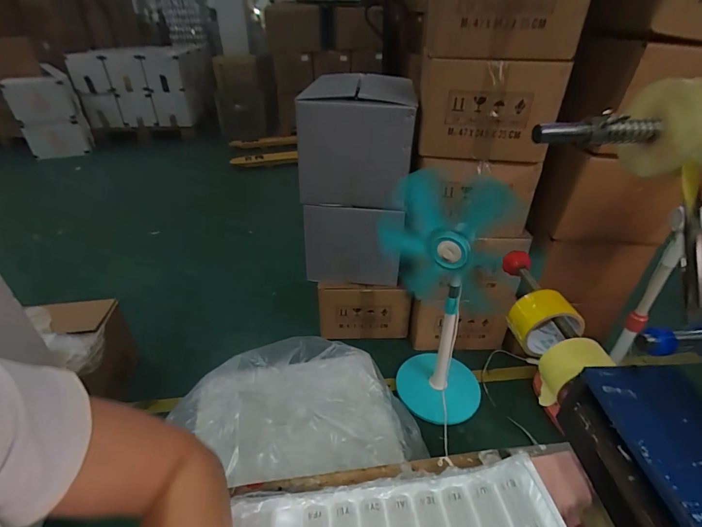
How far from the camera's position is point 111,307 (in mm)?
1228

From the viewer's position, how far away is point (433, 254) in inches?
35.65

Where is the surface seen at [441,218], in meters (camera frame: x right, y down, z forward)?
(0.294, -0.148, 1.201)

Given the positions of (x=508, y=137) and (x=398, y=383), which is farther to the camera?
(x=398, y=383)

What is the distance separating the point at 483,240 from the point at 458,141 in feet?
1.010

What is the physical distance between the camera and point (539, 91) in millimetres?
937

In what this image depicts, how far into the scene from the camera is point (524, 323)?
1.763ft

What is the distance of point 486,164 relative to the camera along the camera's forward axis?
1037 mm

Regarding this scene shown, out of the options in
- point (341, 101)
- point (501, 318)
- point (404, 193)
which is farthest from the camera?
point (501, 318)

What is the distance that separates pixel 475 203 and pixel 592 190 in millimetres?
313

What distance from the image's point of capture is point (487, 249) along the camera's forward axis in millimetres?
1137

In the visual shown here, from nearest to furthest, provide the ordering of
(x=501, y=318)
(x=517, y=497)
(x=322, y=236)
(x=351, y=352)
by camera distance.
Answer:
(x=517, y=497) < (x=351, y=352) < (x=501, y=318) < (x=322, y=236)

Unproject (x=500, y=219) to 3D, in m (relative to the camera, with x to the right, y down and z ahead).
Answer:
(0.454, -0.131, 1.118)

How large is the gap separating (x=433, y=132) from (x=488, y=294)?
1.862 feet

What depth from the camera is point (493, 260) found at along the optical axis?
3.775 feet

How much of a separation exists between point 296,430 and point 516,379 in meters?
0.846

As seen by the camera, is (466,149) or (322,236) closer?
(466,149)

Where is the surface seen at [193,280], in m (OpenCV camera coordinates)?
(-0.939, 0.103, 2.193)

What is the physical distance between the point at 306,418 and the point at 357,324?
2.145ft

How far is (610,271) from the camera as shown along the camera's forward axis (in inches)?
47.01

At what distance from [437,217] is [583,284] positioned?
0.553 meters

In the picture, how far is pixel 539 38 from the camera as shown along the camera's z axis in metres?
0.874
